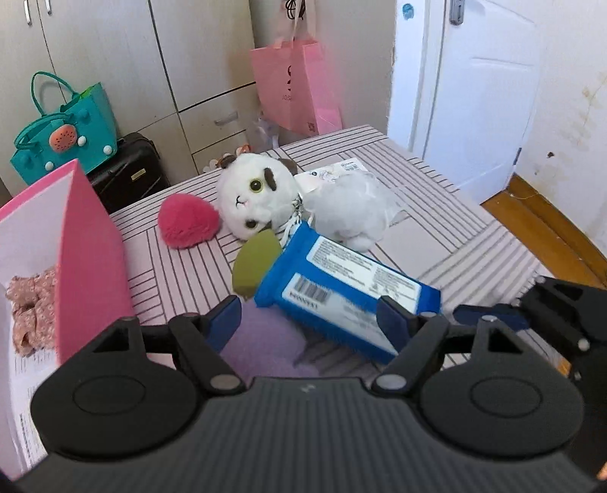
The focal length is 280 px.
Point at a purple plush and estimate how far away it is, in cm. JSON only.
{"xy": [266, 341], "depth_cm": 16.6}
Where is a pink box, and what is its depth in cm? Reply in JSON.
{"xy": [91, 262], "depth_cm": 16.5}
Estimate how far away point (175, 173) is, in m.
1.014
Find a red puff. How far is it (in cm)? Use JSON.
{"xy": [188, 220], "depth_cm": 24.6}
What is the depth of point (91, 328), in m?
0.124
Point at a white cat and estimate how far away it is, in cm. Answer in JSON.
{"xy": [258, 193], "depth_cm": 22.4}
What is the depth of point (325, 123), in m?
0.703
